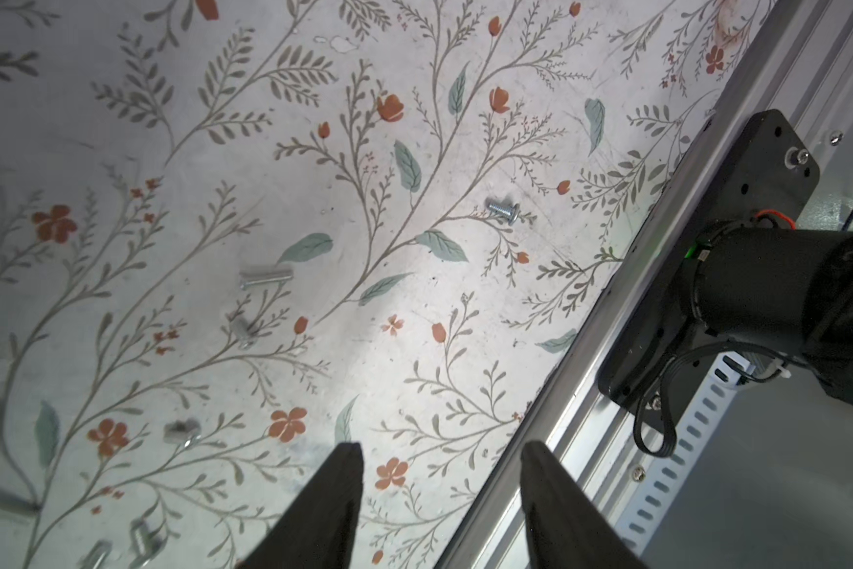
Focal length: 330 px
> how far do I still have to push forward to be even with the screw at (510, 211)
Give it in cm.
10cm
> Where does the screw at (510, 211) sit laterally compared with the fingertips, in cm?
3cm to the right
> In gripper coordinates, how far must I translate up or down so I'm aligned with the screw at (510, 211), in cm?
4cm up
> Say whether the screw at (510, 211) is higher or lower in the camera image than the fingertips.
higher
